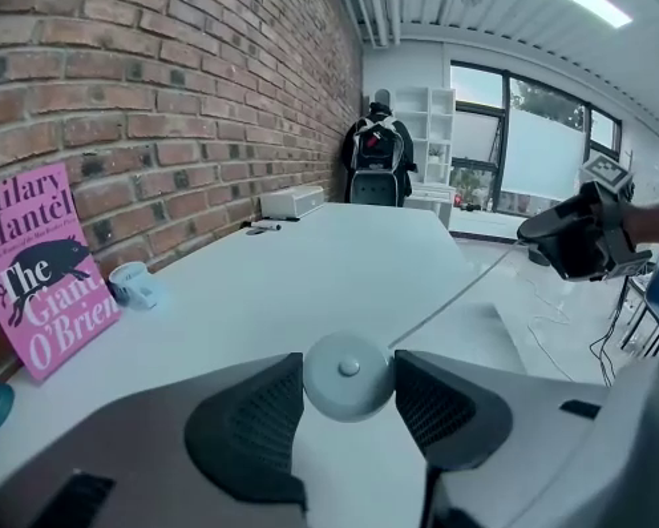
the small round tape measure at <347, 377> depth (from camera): 8.8 centimetres
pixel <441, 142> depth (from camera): 188.1 centimetres
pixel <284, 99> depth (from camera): 67.9 centimetres
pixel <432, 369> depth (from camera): 6.6 centimetres
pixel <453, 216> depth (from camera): 254.3 centimetres
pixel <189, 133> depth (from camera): 36.5 centimetres
